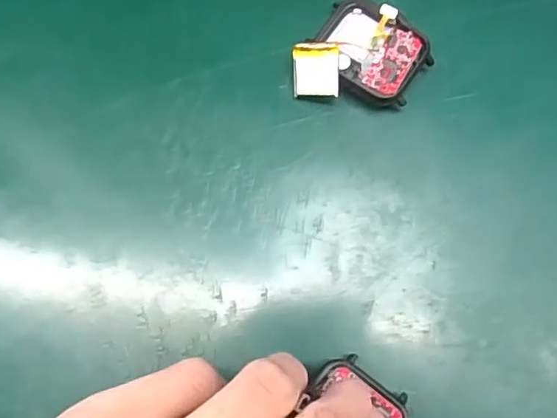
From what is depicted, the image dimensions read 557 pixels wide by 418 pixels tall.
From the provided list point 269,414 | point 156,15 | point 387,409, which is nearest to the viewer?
point 269,414

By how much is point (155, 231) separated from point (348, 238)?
0.255 feet

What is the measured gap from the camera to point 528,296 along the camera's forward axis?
21.8 centimetres

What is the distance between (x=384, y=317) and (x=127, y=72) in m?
0.15

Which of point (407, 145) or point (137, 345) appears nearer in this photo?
point (137, 345)

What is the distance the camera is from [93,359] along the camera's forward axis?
0.687 ft

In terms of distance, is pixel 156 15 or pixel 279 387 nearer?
pixel 279 387

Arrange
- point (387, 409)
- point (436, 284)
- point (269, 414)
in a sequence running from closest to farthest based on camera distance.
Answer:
point (269, 414)
point (387, 409)
point (436, 284)

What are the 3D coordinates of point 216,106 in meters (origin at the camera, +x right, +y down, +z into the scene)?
(-0.026, -0.043, 0.233)

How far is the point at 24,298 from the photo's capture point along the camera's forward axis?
214 mm

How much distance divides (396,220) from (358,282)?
30 mm

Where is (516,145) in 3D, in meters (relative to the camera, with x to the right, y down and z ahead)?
(0.101, -0.027, 0.233)

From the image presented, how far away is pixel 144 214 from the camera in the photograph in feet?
0.73

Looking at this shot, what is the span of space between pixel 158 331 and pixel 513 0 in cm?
21.3

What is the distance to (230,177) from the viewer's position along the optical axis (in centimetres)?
22.5

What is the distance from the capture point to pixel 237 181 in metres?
0.23

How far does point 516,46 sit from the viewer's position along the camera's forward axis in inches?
9.75

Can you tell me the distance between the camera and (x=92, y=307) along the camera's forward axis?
0.700ft

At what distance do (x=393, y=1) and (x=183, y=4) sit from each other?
0.10m

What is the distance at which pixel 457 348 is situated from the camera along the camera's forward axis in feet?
0.70

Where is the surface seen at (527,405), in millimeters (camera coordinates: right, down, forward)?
(95, 75, 209)

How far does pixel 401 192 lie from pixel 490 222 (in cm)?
3.8

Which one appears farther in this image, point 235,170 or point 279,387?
point 235,170
